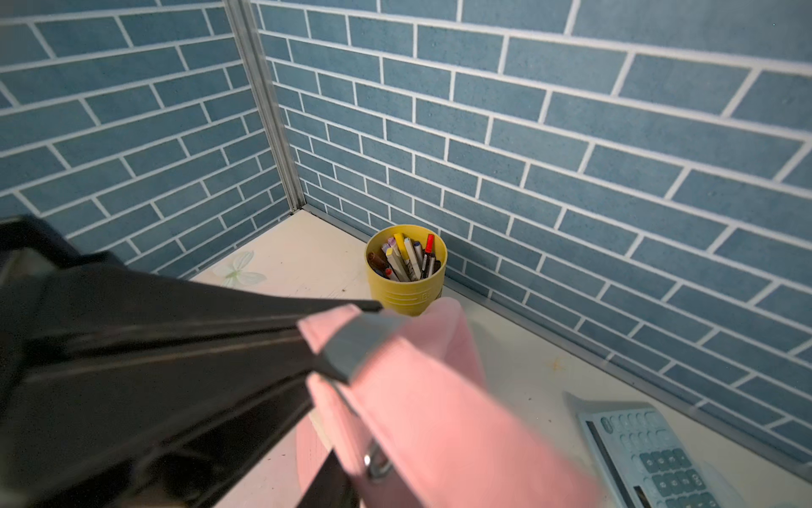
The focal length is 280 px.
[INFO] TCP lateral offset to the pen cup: left: 1 centimetre
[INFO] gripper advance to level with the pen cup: 26 centimetres
